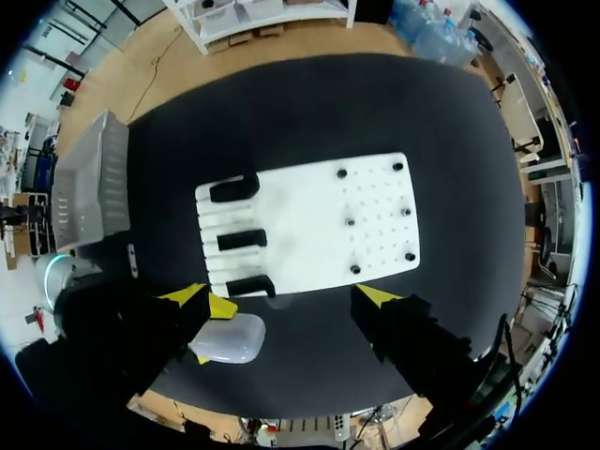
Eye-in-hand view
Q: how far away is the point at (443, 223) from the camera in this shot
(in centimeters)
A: around 22.7 cm
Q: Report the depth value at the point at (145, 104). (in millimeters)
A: around 1114 mm
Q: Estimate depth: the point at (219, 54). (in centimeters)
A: around 104.4 cm
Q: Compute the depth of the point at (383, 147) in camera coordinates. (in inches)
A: around 9.3 in
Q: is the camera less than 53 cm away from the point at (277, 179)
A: yes
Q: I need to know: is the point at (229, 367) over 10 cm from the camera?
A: yes
